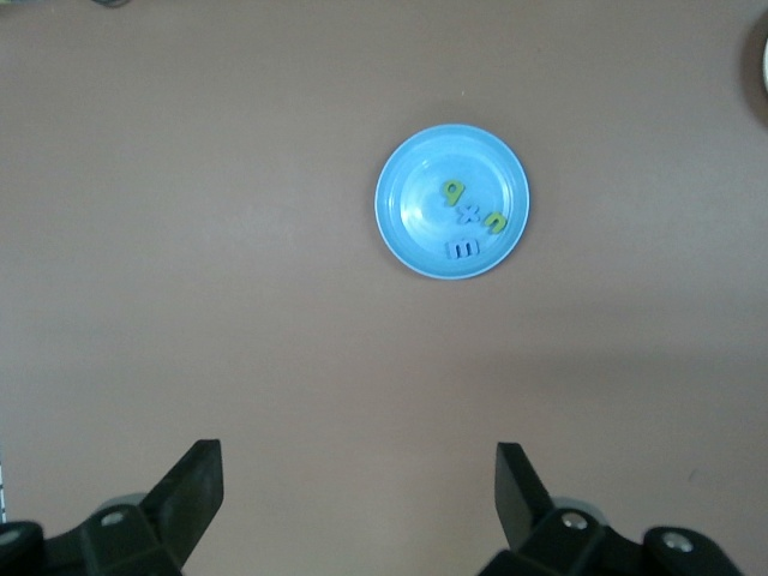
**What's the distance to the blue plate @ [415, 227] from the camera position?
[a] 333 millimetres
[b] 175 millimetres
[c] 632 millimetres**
c

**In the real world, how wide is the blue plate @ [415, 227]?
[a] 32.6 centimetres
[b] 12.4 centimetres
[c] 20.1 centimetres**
c

